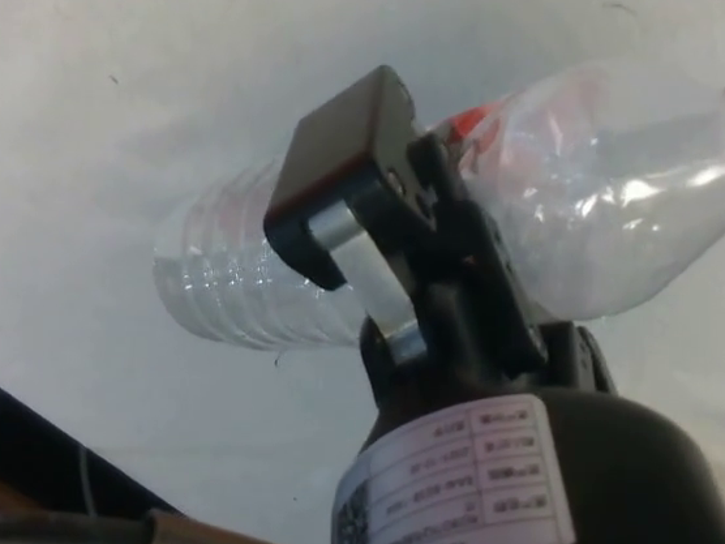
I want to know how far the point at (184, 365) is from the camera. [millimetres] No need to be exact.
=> 609
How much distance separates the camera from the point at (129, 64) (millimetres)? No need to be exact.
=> 420
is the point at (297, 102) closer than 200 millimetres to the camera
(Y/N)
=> N
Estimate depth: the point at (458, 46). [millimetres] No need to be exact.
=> 399
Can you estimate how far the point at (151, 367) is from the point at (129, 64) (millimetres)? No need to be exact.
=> 269
